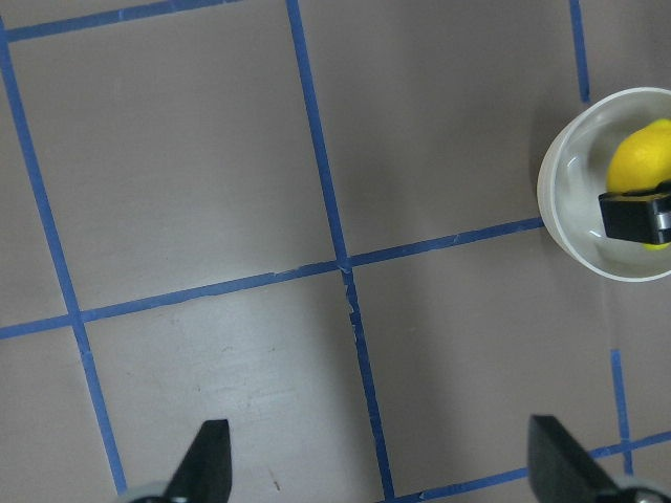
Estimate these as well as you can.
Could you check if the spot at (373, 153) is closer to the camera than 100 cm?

yes

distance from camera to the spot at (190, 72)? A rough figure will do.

41 cm

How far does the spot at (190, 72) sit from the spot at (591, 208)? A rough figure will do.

37 cm

